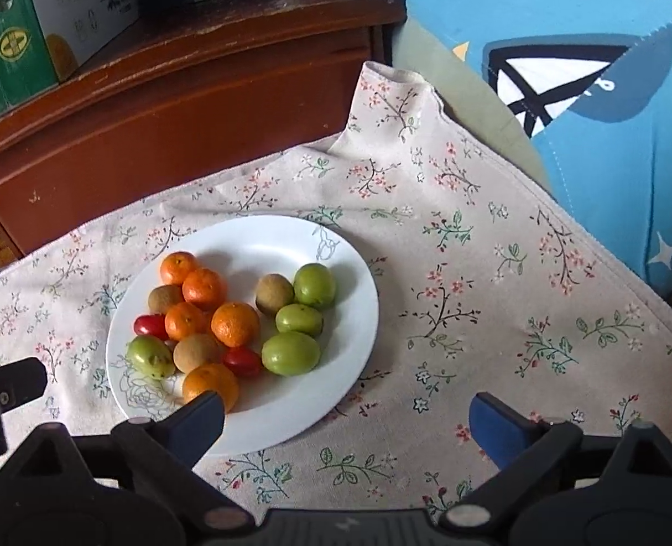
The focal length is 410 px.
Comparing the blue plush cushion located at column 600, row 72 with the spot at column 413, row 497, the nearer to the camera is the blue plush cushion located at column 600, row 72.
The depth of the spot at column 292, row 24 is 31 cm.
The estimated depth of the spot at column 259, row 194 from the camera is 40 cm.
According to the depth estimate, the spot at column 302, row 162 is 40 cm from the camera.
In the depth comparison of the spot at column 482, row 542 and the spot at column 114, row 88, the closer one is the spot at column 482, row 542.
